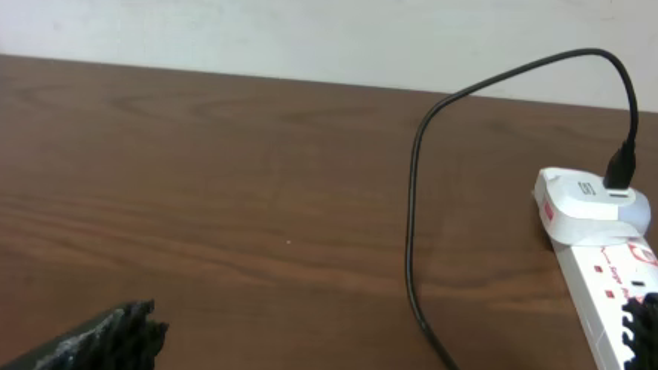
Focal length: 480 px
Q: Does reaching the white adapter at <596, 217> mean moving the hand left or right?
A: Right.
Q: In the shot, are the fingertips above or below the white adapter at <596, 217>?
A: Below.
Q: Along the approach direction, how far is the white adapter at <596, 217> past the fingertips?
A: Around 209 mm.
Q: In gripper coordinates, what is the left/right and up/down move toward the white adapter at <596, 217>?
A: Right: 142 mm, then down: 93 mm.
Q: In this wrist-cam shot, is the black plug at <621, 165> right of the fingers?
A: Yes.
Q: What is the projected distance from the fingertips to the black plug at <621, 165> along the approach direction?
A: Around 237 mm.
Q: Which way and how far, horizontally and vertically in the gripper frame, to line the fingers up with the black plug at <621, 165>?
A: Right: 167 mm, then down: 67 mm.
